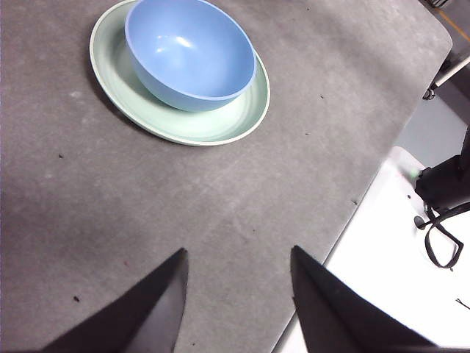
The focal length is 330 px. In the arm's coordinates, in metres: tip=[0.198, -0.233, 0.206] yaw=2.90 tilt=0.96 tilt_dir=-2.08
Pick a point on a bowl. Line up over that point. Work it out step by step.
Bowl: pixel (192, 51)
Going straight down, the gripper lands at: (160, 326)
Error right in the image ~ -0.004 m
Error up in the image ~ 0.301 m
Image right, in the arm's axes = (cos(yaw), sin(yaw)) = (cos(2.90), sin(2.90)) = (-0.971, 0.239)
Image up, in the arm's axes = (-sin(yaw), cos(yaw)) = (-0.239, -0.971)
Move = error right * image right + error up * image up = -0.004 * (-0.971, 0.239) + 0.301 * (-0.239, -0.971) = (-0.068, -0.293) m
Goal = tip + move = (0.198, -0.233) + (-0.068, -0.293) = (0.130, -0.526) m
Length of the move = sqrt((-0.068)**2 + (-0.293)**2) = 0.301 m
Lined up already (within 0.02 m)? 0.301 >= 0.02, so no
